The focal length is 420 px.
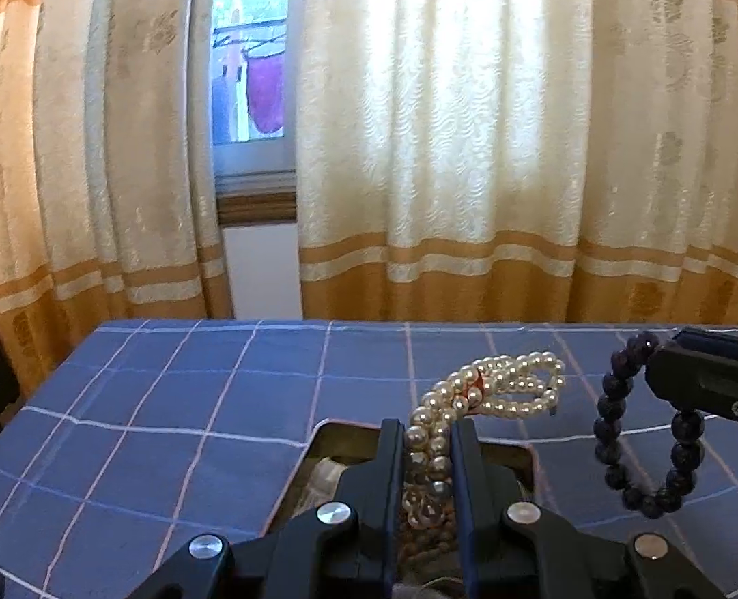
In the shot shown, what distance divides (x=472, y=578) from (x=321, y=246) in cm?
74.3

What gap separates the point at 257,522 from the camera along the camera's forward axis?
0.818 ft

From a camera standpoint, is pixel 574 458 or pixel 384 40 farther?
pixel 384 40

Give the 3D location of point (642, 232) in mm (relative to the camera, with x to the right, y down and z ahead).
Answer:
(583, -154, 761)

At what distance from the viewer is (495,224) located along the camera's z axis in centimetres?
80.0

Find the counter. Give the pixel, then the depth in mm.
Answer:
[160,400], 370 mm

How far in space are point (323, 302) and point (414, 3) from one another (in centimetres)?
58.2

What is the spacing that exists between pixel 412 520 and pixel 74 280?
97.1 cm

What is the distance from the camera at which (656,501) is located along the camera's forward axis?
0.128 meters

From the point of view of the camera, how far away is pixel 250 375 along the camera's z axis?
406 mm

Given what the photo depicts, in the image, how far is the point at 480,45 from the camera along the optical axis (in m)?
0.631

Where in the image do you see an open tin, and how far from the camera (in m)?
[526,458], 0.250 m

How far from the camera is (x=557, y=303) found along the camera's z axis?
2.710ft

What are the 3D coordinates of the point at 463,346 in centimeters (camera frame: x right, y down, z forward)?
(10.3, 5.2, 44.9)

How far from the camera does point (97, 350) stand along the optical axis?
17.91 inches

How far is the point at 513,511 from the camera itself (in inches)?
2.89

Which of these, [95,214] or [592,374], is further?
[95,214]

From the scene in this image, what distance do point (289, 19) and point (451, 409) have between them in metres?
0.922

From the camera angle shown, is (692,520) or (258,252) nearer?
(692,520)
